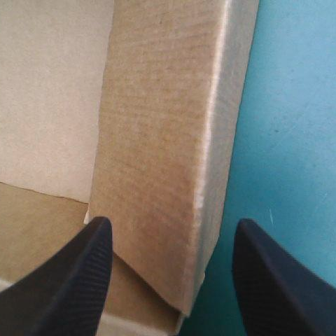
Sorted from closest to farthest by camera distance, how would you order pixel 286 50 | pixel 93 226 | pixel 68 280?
pixel 68 280 → pixel 93 226 → pixel 286 50

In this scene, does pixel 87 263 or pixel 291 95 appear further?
pixel 291 95

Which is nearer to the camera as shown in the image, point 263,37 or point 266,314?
point 266,314

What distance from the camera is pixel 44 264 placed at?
8.8 centimetres

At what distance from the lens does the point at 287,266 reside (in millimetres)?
89

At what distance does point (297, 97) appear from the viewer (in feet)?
0.710

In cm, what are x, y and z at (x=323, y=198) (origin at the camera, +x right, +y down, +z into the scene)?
(9.5, 1.9, 21.5)

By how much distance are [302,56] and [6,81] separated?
8.60 inches

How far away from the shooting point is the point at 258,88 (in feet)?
0.731

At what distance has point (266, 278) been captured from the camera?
88mm

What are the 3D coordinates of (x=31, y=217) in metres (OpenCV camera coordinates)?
(-0.084, 0.030, 0.216)

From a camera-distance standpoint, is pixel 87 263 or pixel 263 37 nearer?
pixel 87 263

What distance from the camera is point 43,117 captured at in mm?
264

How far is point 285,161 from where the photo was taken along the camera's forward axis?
220 mm

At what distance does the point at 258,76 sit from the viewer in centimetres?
22.3

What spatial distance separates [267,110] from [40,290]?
0.183 m

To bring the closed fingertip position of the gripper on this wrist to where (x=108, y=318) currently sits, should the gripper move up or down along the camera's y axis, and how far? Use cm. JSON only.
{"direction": "down", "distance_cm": 3.0}

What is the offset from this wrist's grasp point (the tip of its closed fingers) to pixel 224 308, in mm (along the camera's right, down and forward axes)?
(35, 66, 110)

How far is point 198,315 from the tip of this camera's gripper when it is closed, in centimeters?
13.7

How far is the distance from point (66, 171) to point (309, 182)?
6.67 inches

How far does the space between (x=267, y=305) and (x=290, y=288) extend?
12mm

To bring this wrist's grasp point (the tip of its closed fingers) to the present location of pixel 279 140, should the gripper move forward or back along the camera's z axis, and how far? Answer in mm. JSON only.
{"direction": "forward", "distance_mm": 97}

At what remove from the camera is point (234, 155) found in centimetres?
22.8

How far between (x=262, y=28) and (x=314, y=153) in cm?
8.7

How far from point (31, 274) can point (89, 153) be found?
176 millimetres

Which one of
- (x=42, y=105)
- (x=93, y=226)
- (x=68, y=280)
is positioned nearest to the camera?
(x=68, y=280)

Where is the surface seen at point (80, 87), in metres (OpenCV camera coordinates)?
(-0.065, -0.060, 0.254)
